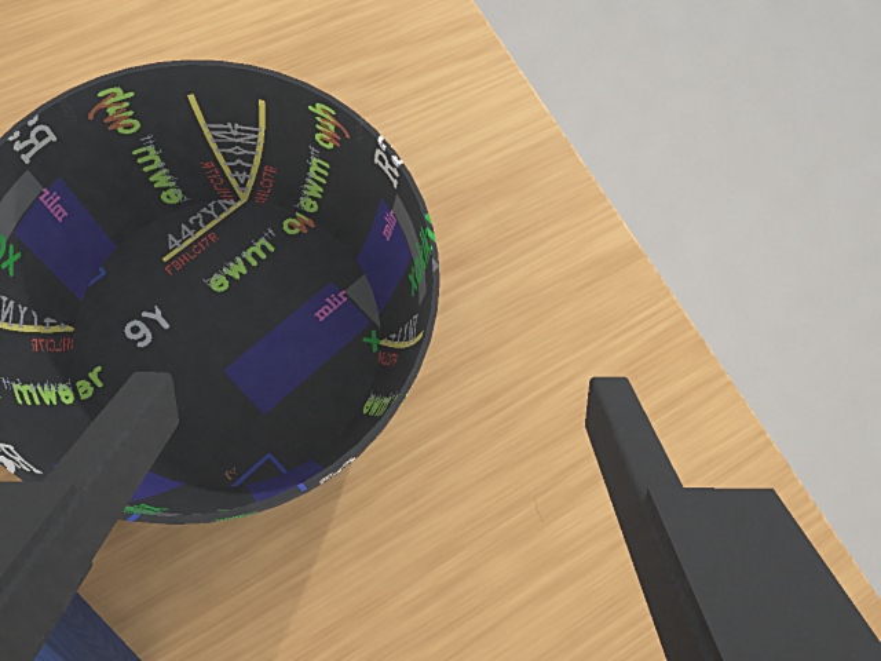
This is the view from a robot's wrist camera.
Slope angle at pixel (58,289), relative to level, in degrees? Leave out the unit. 71
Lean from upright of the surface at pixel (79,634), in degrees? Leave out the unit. 0
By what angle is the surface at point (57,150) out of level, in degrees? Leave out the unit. 85
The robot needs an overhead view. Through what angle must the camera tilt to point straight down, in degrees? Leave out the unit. 18
